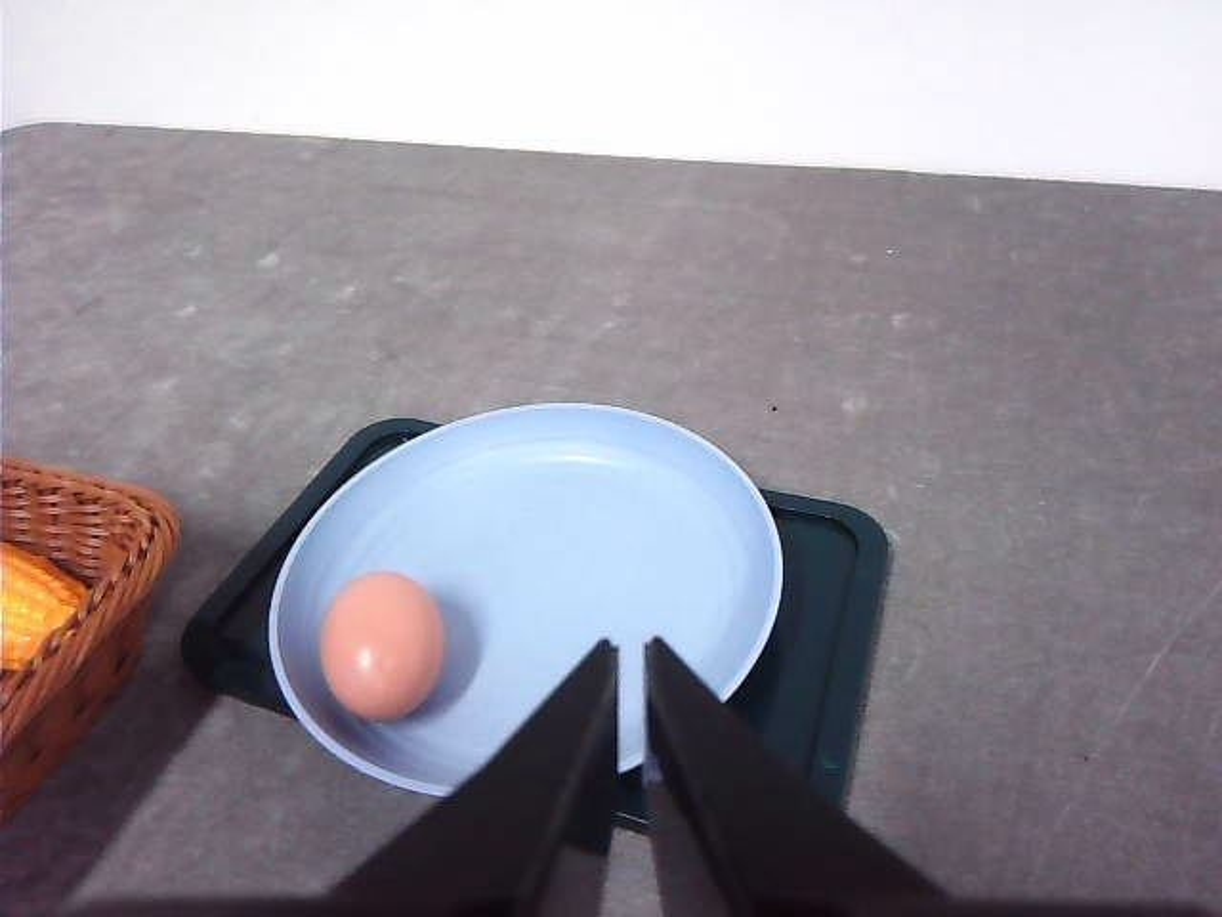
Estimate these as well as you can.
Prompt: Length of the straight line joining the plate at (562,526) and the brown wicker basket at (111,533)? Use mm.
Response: 179

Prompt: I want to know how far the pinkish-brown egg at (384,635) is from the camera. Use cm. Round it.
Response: 30

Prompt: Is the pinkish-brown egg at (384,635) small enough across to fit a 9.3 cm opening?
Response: yes

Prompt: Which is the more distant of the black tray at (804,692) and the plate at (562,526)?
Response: plate

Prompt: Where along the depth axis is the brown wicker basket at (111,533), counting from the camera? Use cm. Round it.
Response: 34

